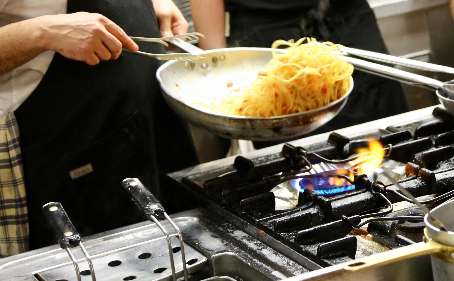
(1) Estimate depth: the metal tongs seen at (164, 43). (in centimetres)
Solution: 120.3 centimetres
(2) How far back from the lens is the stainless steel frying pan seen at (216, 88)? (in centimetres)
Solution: 128.4 centimetres
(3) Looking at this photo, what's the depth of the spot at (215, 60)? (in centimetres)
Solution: 128.0 centimetres
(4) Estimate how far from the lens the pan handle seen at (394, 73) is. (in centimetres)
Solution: 115.2 centimetres
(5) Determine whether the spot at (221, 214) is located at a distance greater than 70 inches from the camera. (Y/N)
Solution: N
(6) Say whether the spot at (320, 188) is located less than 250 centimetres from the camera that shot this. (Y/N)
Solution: Y
